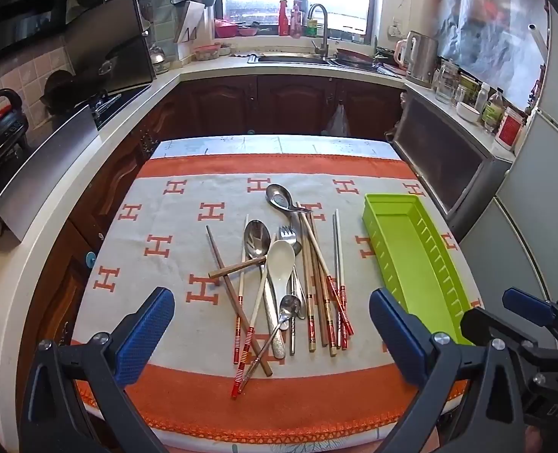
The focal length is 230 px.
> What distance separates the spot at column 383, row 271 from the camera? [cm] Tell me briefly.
The spot at column 383, row 271 has a depth from the camera of 32.0 cm.
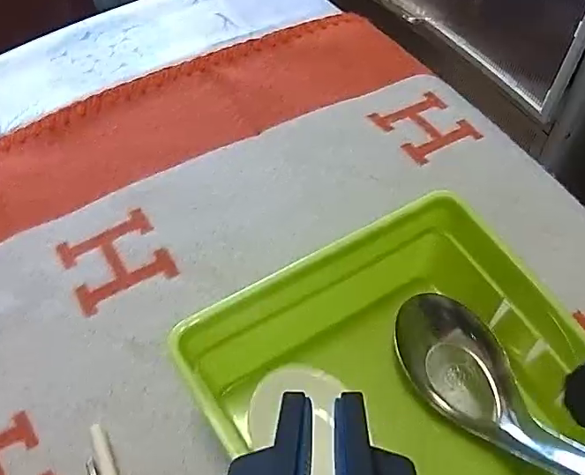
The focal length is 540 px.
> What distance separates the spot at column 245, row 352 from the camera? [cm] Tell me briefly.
The spot at column 245, row 352 has a depth from the camera of 18.5 cm.
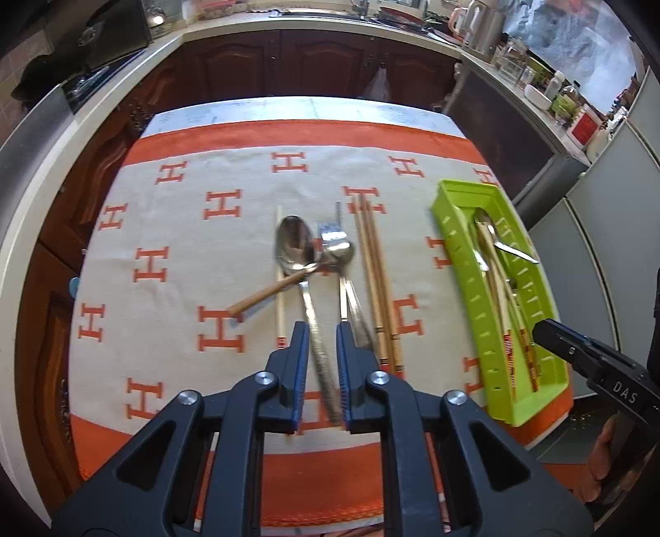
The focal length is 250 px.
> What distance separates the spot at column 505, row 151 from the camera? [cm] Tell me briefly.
The spot at column 505, row 151 has a depth from the camera of 63.5 cm.
